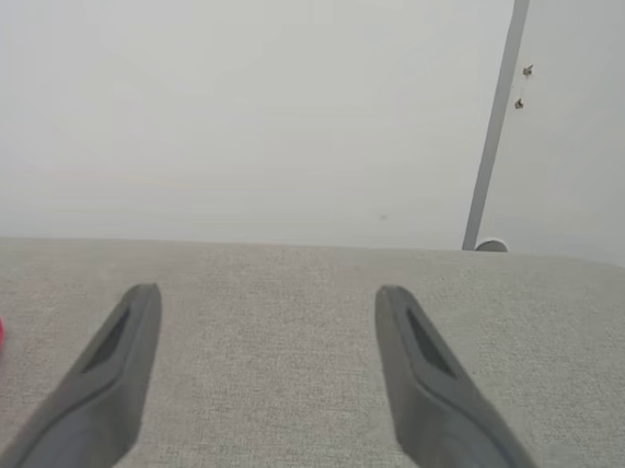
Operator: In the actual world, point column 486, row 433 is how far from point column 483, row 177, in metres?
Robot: 0.612 m.
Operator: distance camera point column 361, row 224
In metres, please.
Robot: 0.643 m.
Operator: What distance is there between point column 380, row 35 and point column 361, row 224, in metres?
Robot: 0.212 m.
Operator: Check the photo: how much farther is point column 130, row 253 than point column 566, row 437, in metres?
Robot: 0.135 m.
